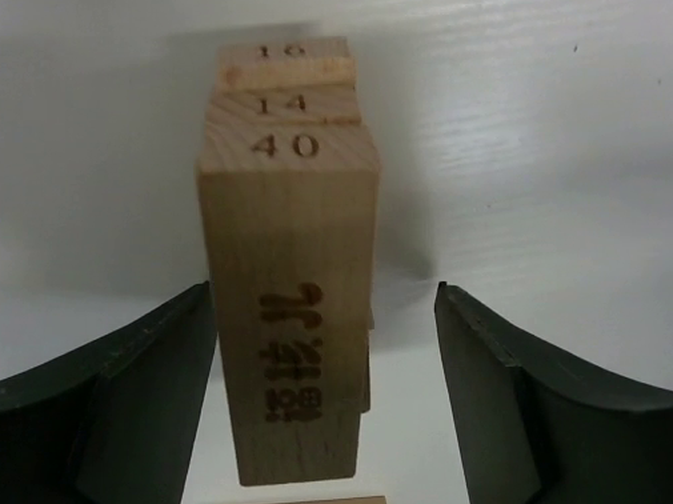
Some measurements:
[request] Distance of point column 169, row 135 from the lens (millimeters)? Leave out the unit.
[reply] 121
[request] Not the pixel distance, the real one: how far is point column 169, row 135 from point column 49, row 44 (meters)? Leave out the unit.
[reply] 0.030
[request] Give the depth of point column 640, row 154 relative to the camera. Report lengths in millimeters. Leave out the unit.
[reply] 137
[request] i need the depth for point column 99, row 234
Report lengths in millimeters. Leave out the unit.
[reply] 136
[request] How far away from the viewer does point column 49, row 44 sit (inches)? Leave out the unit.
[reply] 4.2
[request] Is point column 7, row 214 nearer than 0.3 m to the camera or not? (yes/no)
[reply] yes
